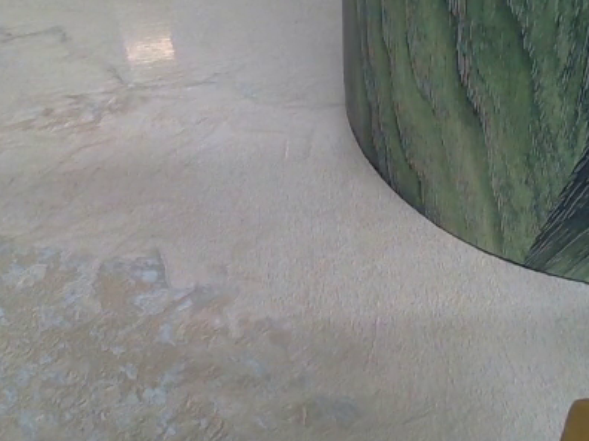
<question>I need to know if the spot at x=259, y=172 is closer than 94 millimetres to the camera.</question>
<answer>no</answer>
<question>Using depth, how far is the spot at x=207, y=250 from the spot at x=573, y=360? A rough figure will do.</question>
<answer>approximately 119 millimetres</answer>
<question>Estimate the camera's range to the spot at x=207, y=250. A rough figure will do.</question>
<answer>approximately 201 millimetres</answer>
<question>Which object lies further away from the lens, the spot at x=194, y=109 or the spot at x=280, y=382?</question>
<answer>the spot at x=194, y=109</answer>
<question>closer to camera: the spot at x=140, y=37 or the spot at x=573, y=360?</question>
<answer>the spot at x=573, y=360</answer>
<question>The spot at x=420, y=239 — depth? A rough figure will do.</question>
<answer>approximately 202 millimetres</answer>
